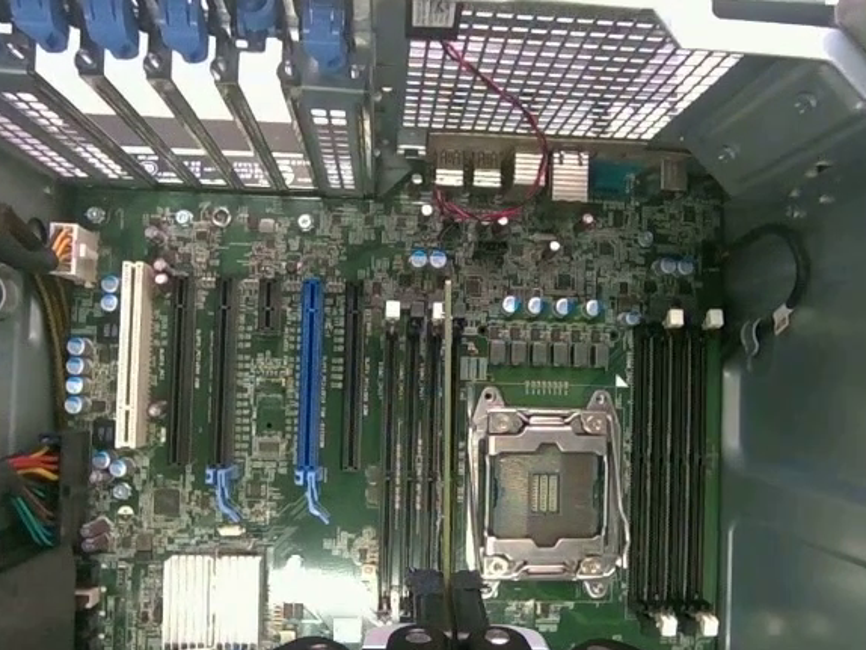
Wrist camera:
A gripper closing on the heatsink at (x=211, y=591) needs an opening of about 4.5 cm.
